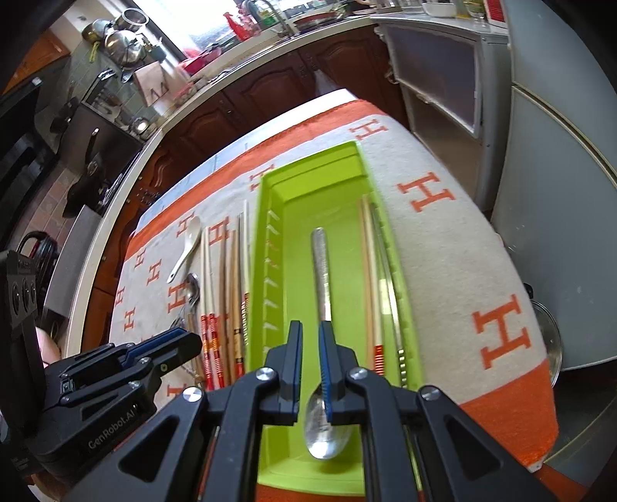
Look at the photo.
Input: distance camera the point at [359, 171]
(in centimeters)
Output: 24.8
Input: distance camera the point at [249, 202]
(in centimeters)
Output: 32.3
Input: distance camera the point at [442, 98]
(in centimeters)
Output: 52.1
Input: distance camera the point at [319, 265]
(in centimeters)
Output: 21.9
